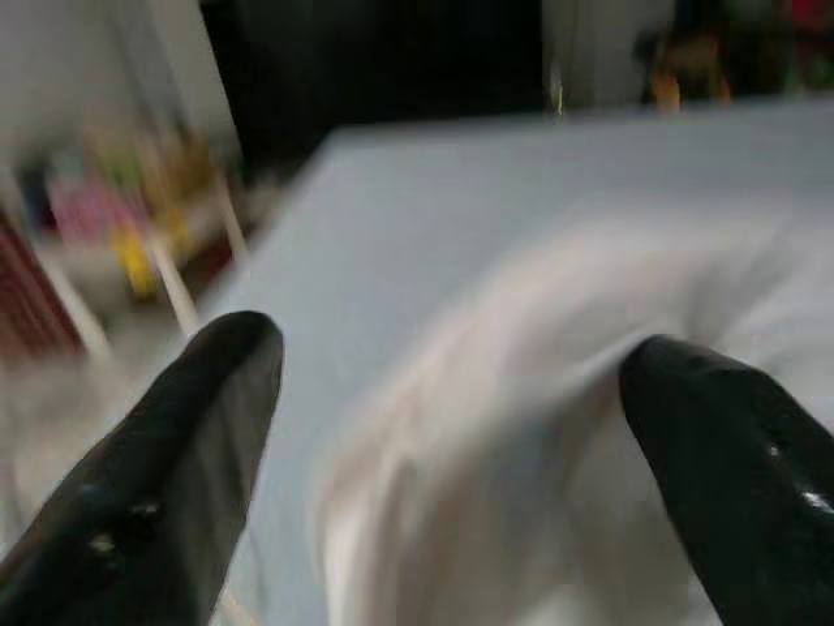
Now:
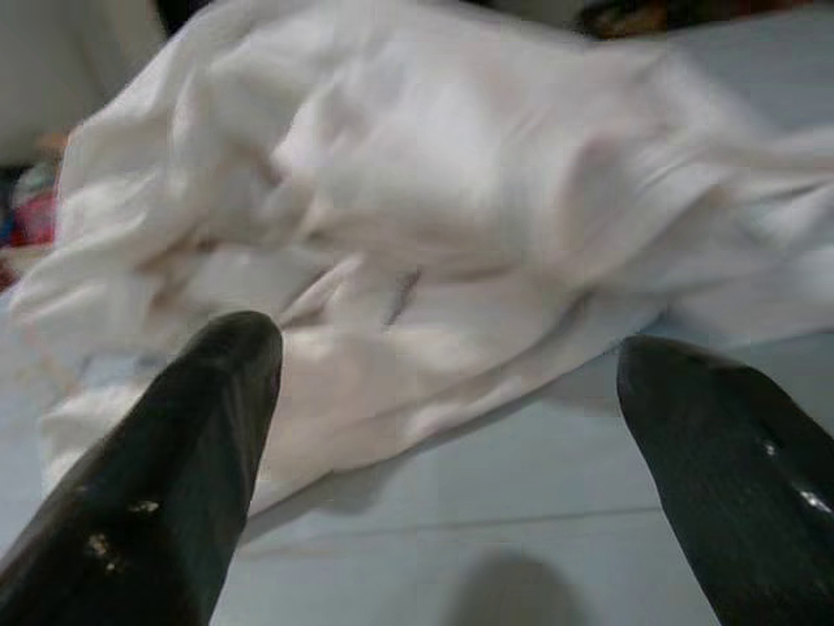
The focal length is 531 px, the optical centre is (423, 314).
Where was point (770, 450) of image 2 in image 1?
on the gripper
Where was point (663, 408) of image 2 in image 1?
on the gripper
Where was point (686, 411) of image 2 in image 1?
on the gripper
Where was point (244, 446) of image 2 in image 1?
on the gripper
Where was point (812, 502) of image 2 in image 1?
on the gripper
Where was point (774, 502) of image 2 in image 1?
on the gripper
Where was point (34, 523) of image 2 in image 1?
on the gripper
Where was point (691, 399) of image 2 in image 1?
on the gripper
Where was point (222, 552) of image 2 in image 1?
on the gripper
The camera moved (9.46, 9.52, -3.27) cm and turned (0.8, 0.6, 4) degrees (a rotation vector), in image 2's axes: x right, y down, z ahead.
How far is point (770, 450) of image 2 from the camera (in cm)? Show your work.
Same point in image 1: it moves with the camera, so can't triangulate
Depth by eye ≈ 6.1 cm
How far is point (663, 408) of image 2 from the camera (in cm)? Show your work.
Same point in image 1: it moves with the camera, so can't triangulate
Depth by eye ≈ 8.7 cm
